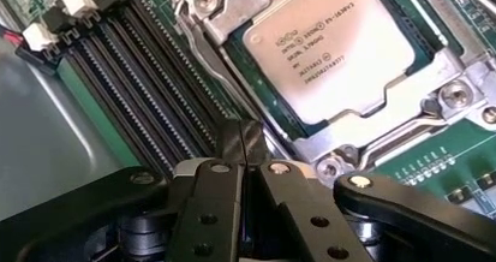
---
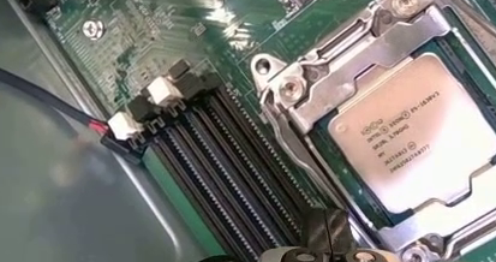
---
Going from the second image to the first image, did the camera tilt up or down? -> Down.
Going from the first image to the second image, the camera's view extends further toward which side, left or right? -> Left.
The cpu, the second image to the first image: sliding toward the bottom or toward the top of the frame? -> Toward the top.
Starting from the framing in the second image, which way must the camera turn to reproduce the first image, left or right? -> Right.
